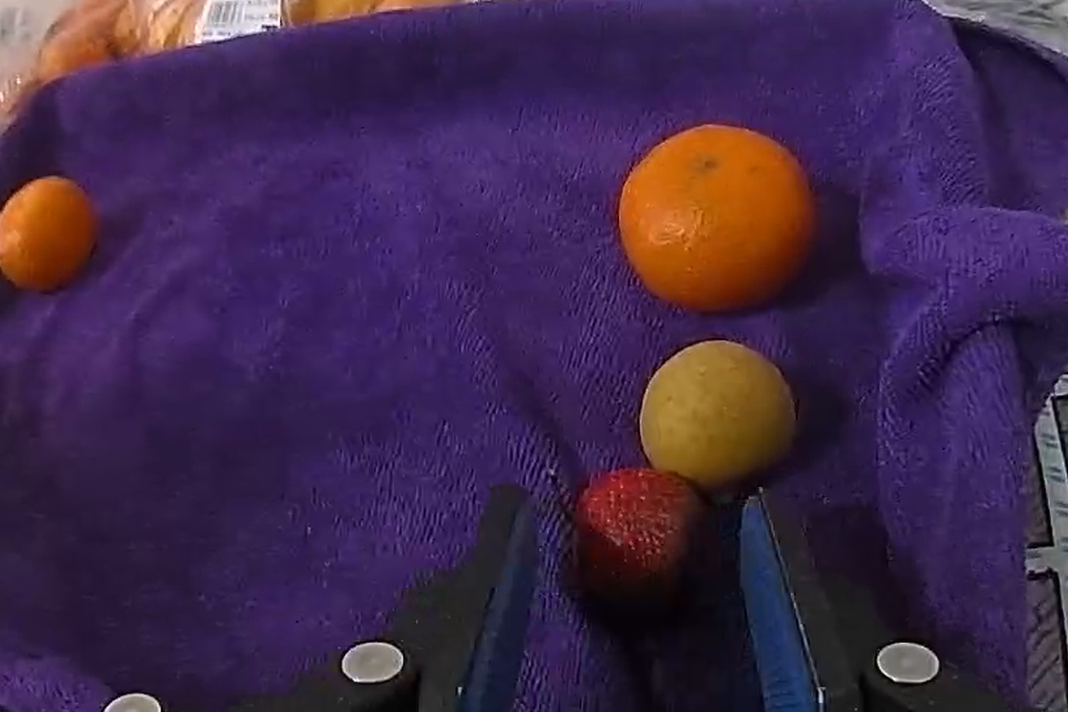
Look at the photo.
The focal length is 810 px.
From this vantage point, how far off is the purple towel? A rough figure will do.
=> 201mm.
Tell me the width of the strawberry in the real world. A rough figure will do.
=> 19mm.
